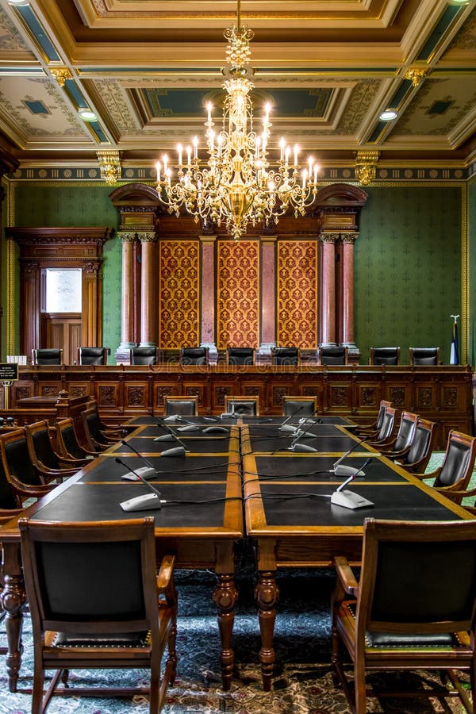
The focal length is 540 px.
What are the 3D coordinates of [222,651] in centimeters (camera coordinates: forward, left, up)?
(198, 6, -109)

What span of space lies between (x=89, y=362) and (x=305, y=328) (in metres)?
4.00

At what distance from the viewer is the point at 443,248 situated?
995 cm

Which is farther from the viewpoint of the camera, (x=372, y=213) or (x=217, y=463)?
(x=372, y=213)

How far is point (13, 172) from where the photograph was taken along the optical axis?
9.79 meters

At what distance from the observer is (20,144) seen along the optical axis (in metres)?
9.37

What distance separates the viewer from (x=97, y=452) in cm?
415

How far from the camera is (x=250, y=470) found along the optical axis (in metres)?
2.89

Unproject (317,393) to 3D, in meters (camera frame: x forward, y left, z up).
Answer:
(7.19, -1.07, -0.50)

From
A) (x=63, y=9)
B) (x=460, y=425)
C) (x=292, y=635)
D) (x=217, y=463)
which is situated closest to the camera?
(x=292, y=635)

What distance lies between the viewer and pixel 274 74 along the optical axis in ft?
22.3

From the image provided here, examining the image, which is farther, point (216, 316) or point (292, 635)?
point (216, 316)

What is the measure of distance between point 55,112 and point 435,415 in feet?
23.6

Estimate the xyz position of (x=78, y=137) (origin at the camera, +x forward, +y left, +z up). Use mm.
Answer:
(9234, 2743, 3783)

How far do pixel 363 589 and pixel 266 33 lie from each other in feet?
21.5

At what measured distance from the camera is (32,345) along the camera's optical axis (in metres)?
9.98

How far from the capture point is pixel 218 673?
7.22ft

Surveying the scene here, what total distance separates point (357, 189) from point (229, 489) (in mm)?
8146

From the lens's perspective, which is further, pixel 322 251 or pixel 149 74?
pixel 322 251

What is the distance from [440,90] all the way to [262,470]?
6.88 metres

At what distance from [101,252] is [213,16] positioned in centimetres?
482

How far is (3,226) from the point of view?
979 centimetres

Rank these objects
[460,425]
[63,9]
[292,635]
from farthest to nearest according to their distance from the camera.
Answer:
[460,425] → [63,9] → [292,635]
